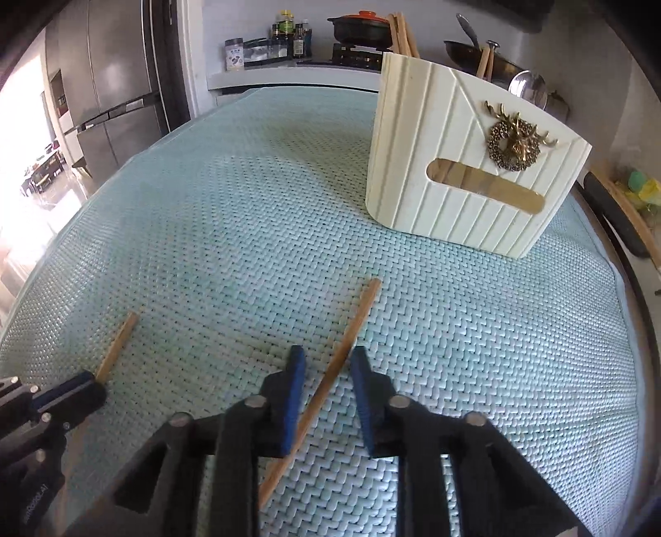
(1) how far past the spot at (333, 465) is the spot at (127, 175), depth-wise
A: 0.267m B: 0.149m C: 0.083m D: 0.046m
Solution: B: 0.149m
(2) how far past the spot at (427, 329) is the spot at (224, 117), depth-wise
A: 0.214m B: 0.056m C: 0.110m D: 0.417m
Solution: A: 0.214m
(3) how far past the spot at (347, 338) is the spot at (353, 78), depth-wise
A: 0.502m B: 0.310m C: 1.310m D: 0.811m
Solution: B: 0.310m
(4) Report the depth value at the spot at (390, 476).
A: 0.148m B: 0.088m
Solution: B: 0.088m
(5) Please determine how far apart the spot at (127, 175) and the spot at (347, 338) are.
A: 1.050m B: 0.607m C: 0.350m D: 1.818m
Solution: C: 0.350m
